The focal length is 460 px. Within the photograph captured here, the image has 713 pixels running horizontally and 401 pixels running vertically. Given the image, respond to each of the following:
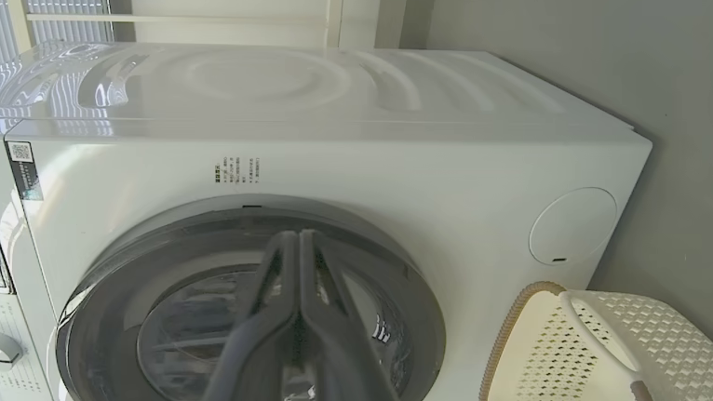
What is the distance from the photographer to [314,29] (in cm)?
113.2

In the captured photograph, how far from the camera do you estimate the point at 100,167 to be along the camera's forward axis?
38.0cm

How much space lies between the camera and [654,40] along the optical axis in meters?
0.543

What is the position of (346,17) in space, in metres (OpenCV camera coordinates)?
(-0.025, -0.468, 1.150)

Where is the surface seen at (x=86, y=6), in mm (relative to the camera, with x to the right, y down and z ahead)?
(-619, -447, 936)

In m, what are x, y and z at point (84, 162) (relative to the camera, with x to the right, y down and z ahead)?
(-0.243, -0.033, 0.374)

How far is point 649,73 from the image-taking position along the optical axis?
0.548 meters

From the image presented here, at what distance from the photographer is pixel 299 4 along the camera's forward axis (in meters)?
1.104

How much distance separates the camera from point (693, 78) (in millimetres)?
499

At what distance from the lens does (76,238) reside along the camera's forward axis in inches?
16.01

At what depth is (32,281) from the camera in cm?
42.0

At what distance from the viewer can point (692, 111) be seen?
0.502 m

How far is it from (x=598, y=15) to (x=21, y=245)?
28.79 inches
